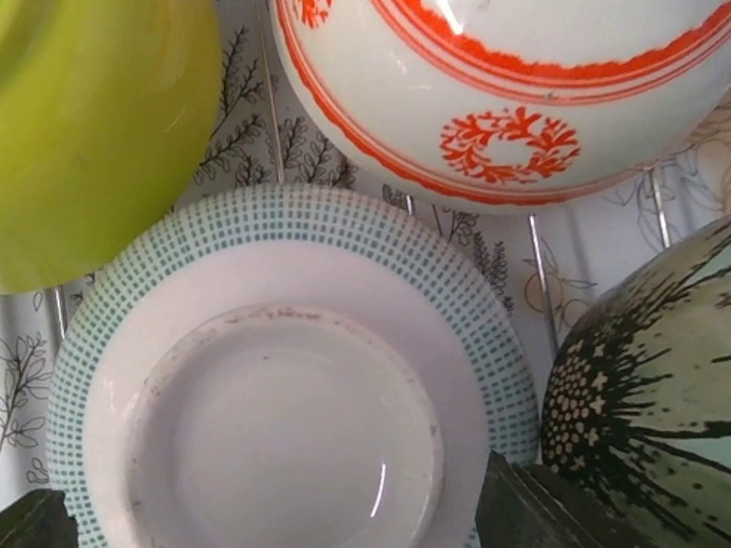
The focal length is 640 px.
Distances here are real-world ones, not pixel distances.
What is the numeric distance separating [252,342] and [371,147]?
2.57 inches

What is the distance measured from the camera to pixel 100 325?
114mm

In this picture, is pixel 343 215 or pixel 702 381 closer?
pixel 702 381

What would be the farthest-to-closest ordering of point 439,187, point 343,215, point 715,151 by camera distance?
point 715,151 > point 439,187 > point 343,215

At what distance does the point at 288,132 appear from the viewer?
0.185 metres

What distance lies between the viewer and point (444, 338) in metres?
0.117

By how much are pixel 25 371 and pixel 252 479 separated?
11.0 cm

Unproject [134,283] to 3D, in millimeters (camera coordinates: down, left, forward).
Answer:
(2, 44, 116)

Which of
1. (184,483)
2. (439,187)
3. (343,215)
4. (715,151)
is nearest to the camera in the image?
(184,483)

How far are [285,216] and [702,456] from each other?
3.01 inches

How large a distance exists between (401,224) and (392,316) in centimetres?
2.1

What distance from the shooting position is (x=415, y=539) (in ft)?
0.319

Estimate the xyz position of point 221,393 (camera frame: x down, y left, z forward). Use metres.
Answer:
(0.019, 0.023, 0.099)

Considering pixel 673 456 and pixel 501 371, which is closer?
pixel 673 456

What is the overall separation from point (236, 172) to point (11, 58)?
8.2 cm

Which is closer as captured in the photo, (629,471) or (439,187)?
(629,471)

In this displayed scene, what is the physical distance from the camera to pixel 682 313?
0.366ft

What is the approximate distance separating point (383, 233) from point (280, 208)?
0.020 meters

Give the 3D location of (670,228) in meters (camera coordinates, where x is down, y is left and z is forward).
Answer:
(-0.012, -0.084, 0.194)

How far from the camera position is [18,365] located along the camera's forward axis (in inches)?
6.77

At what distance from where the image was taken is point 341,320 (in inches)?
3.86

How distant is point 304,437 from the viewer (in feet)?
0.328

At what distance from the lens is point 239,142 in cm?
18.3
